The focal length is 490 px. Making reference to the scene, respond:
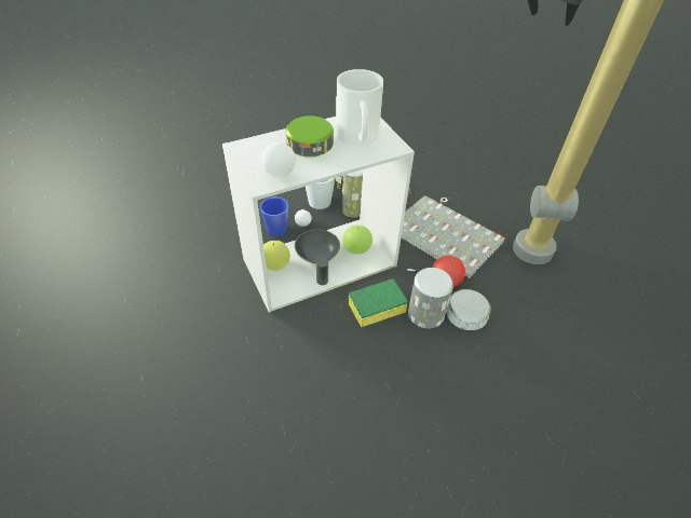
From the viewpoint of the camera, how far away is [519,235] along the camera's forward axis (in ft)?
3.74

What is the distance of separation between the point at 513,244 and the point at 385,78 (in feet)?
2.76

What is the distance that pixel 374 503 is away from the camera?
30.34 inches

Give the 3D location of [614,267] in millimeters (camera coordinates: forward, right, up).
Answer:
(1128, 610, -19)

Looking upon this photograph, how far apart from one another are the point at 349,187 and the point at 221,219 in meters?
0.32

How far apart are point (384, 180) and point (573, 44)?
138.2 centimetres

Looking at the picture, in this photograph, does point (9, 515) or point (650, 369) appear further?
point (650, 369)

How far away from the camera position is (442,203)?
1.26 metres

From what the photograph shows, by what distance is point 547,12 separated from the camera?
2.13 metres

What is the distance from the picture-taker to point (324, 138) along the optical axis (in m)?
0.85

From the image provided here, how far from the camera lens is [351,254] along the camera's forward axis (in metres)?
1.12

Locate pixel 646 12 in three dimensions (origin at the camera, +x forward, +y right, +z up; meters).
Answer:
(0.739, 0.445, 0.366)

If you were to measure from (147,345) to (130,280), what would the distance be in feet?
0.61

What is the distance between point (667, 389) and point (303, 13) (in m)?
1.88

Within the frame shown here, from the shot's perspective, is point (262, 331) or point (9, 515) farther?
point (262, 331)

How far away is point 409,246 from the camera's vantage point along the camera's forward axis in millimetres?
1155

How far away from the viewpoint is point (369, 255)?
1.12 m

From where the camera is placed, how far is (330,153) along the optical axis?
0.88 metres

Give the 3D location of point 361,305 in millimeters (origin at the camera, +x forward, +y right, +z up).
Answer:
(987, 31, -94)

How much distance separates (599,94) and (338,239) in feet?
1.88
